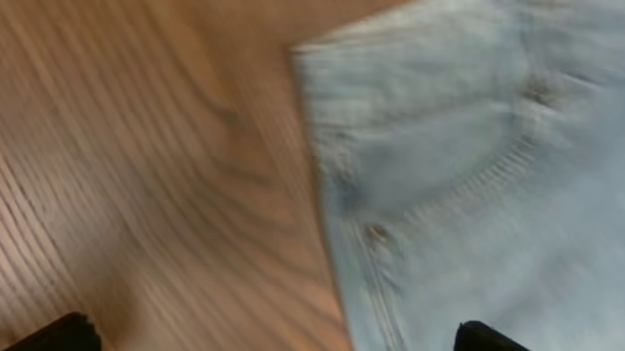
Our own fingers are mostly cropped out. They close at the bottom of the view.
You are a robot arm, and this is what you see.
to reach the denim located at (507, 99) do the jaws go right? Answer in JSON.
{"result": true}
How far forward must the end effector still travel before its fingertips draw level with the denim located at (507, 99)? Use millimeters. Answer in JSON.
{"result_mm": 157}
